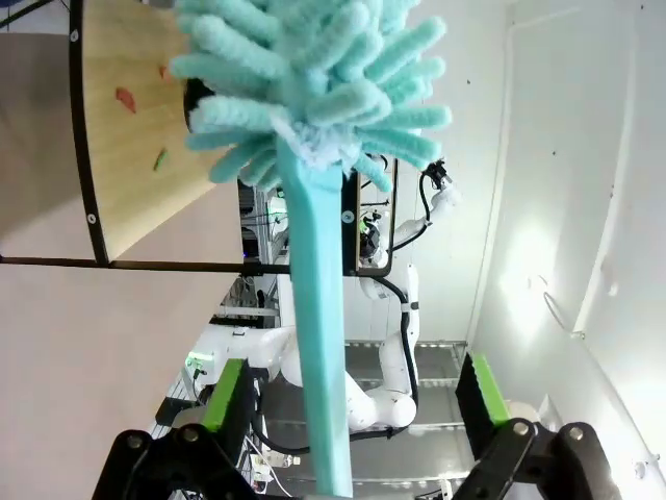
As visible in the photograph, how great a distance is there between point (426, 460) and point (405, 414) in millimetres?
2594

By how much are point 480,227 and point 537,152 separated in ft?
3.764

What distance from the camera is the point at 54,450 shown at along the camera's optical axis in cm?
31.4

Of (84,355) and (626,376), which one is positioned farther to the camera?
(626,376)

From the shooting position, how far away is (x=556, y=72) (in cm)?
221.4

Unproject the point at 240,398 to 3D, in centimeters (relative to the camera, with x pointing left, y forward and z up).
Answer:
(3.1, 12.0, -4.8)

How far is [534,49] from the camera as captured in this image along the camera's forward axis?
8.047ft

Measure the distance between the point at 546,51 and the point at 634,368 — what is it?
230.6 cm

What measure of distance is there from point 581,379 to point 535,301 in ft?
2.926

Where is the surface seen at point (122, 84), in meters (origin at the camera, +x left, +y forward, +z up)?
(0.160, 0.234, 0.129)

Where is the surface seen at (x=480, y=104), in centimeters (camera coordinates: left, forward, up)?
(-138.1, 317.4, 141.7)

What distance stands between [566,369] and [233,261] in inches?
95.17

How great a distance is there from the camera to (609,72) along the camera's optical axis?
1.600m

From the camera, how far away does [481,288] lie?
3974 mm

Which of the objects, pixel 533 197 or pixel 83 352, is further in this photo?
pixel 533 197

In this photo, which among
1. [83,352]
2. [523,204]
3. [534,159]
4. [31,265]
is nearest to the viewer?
[31,265]

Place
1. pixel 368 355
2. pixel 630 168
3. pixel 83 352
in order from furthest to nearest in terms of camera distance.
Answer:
1. pixel 368 355
2. pixel 630 168
3. pixel 83 352

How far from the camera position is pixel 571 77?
202.2cm

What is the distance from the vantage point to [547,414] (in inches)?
95.37

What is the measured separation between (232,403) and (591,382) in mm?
2568

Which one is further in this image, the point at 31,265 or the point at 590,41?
the point at 590,41

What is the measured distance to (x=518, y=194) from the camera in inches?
122.18

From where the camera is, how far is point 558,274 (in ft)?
8.010
